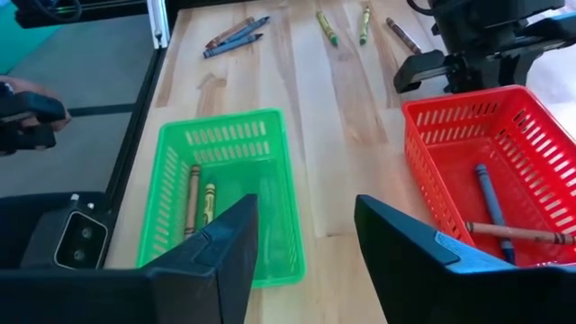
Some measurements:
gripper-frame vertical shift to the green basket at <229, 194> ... 7.4 centimeters down.
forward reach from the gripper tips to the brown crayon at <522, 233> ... 9.1 centimeters.
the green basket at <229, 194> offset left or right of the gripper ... 6.5 centimeters to the left.
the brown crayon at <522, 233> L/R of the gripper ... Right.
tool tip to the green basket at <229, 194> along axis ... 15.7 centimeters.
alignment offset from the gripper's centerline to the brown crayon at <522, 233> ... 16.9 centimeters to the right / 7.3 centimeters down.
